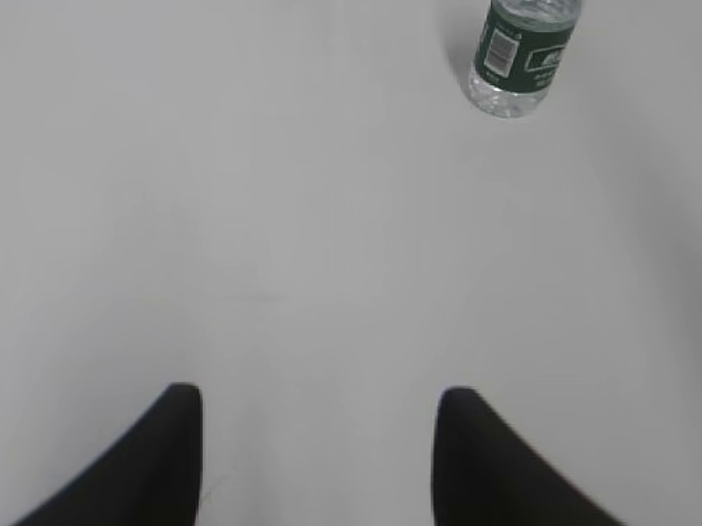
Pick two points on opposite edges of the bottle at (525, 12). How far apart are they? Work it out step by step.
Real span ~ 5.6 cm
Opposite edges: (491, 1), (572, 28)
Apparent span = sqrt((572 - 491)**2 + (28 - 1)**2) = 85 px
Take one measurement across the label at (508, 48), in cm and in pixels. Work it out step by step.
Real span ~ 5.5 cm
Opposite edges: (480, 40), (558, 63)
Apparent span = sqrt((558 - 480)**2 + (63 - 40)**2) = 81 px
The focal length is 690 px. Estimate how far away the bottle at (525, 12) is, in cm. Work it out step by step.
Distance = focal length * real span / apparent span = 690 * 5.6 / 85 = 45.5 cm
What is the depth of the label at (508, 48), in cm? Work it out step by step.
Distance = focal length * real span / apparent span = 690 * 5.5 / 81 = 46.9 cm
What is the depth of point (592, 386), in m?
0.374
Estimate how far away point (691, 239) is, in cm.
44.3
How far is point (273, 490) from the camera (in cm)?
33.4
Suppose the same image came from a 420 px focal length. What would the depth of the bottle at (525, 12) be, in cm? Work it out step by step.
Distance = focal length * real span / apparent span = 420 * 5.6 / 85 = 27.7 cm
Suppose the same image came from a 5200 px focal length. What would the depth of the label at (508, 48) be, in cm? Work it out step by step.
Distance = focal length * real span / apparent span = 5200 * 5.5 / 81 = 353.1 cm
